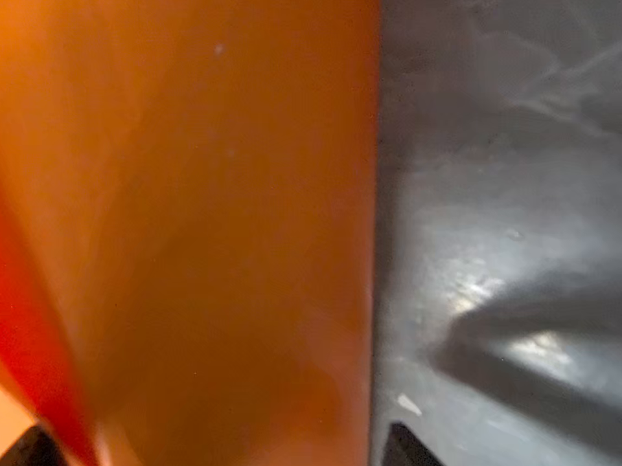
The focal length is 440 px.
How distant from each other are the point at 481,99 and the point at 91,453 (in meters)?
0.10

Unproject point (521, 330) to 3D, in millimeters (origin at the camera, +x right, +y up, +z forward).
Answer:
(40, -18, 102)

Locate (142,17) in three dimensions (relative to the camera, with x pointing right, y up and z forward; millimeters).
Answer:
(-23, 28, 54)

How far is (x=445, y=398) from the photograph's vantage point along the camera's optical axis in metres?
0.12

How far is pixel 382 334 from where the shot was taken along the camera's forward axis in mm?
119

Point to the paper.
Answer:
[138,126]

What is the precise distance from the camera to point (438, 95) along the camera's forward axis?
0.09 metres

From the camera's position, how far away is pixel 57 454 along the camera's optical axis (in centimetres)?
8.3

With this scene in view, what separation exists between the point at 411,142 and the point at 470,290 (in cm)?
3.2

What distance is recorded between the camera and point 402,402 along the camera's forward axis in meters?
0.12

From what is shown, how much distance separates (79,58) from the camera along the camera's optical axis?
0.05 m

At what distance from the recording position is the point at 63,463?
0.271ft

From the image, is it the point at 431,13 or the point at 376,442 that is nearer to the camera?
the point at 431,13

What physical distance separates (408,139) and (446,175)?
0.01m

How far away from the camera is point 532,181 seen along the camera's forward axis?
91 millimetres

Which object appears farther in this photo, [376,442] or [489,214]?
[376,442]

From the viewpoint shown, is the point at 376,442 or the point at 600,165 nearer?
the point at 600,165

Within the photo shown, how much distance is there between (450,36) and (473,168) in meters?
0.02
